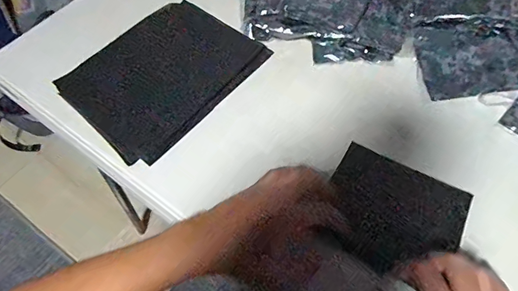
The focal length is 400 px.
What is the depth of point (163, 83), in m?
0.605
